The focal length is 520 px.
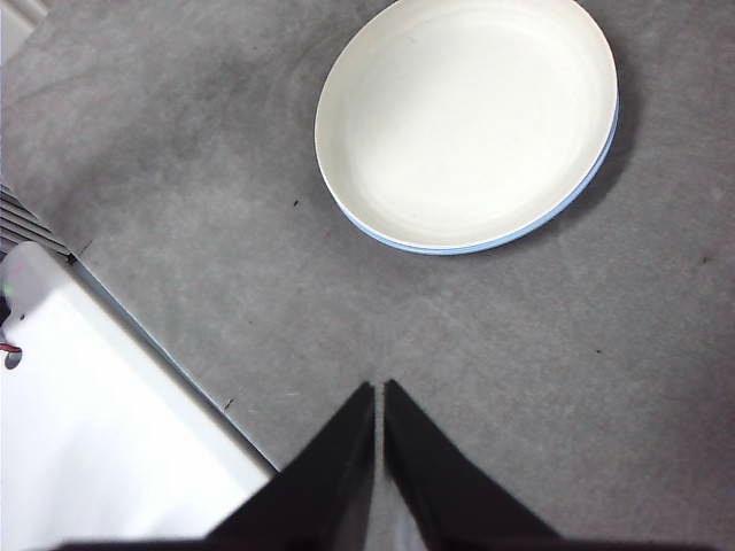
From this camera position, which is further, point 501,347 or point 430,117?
point 430,117

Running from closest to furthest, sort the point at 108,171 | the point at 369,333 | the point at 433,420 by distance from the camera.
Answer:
the point at 433,420 < the point at 369,333 < the point at 108,171

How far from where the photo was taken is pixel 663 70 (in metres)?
0.342

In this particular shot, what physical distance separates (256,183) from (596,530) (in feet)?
1.105

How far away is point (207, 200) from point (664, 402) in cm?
36.2

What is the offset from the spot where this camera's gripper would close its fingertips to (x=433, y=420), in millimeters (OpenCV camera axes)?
(33, 59, 191)

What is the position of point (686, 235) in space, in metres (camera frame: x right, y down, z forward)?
(0.179, -0.022, 0.301)

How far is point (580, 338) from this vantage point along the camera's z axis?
0.301 metres

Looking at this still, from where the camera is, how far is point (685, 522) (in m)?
0.256

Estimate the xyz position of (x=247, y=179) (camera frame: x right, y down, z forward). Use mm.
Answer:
(-108, -79, 432)

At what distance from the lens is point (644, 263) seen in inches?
11.93

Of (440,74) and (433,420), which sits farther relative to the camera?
(440,74)

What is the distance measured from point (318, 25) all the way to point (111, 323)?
1.026 feet

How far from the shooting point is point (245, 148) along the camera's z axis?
0.444m

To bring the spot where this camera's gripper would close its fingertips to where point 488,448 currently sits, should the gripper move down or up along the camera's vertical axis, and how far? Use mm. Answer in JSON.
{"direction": "down", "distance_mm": 70}

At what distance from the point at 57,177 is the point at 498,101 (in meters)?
0.430

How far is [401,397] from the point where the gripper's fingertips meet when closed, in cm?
1.5

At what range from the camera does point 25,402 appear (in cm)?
42.6

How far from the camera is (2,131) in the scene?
58.0 cm

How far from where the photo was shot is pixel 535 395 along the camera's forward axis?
29.9 centimetres

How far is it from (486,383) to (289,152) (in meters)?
0.246

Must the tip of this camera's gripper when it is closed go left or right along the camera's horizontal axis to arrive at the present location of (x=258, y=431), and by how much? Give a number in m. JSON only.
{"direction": "left", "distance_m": 0.080}

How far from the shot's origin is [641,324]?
0.293 meters

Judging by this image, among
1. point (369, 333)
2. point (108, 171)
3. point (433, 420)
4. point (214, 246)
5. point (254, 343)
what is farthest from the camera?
point (108, 171)

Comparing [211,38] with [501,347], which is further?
[211,38]

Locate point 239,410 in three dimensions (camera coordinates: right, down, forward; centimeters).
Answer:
(-9.5, 9.5, 36.0)

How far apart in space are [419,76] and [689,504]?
1.065 ft
